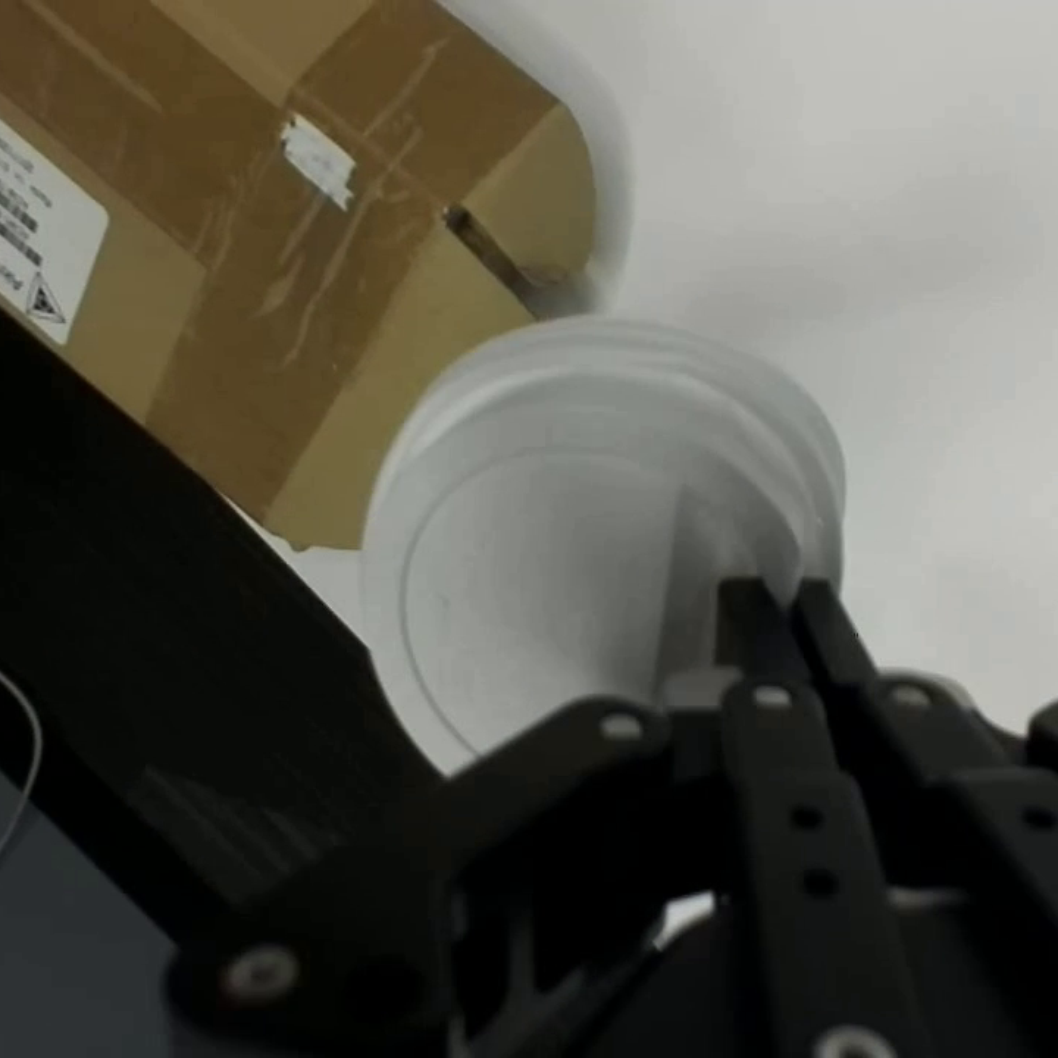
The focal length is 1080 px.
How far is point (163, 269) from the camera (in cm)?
30.3
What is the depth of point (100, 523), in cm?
139.0
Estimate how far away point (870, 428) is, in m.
0.31
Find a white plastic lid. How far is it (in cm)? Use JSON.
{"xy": [610, 472], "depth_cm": 16.5}
